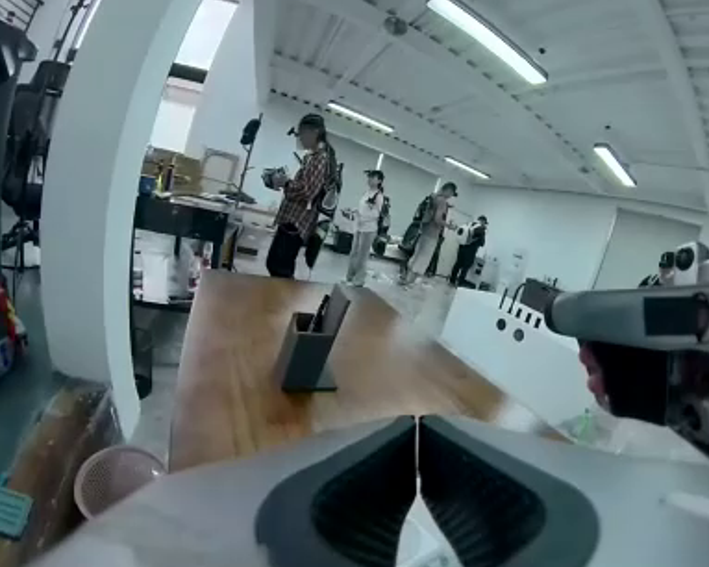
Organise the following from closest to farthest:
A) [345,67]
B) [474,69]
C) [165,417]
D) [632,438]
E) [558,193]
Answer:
[165,417] → [632,438] → [474,69] → [345,67] → [558,193]

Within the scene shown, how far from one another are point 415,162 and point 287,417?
541.9 cm

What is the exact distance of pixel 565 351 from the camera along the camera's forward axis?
5.296 ft

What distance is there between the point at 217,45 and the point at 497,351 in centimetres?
706.2

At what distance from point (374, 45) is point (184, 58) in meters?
4.582

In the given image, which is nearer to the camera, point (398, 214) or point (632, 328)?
point (632, 328)

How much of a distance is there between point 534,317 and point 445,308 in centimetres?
181.6

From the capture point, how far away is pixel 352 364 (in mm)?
543

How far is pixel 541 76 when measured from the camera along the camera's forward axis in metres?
1.573

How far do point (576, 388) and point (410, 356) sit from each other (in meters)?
1.804

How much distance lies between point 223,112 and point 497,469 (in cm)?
646.2

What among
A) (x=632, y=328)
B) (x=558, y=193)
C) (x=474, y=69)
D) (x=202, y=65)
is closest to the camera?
(x=632, y=328)

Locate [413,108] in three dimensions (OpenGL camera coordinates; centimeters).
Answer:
(84.9, 275.1, -385.2)

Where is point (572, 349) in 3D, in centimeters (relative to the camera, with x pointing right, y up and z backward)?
(150.3, -48.4, -156.8)

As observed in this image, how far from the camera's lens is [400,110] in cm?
397.2

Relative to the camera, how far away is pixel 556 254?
157.44 inches

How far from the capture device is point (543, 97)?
2200 millimetres

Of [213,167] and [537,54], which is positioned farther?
[213,167]

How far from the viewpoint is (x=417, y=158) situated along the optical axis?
16.354ft

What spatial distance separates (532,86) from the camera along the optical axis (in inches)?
83.84

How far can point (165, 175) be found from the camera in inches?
59.86

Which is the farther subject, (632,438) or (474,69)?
(474,69)

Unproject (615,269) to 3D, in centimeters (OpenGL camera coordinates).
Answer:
(403.5, 18.7, -322.0)
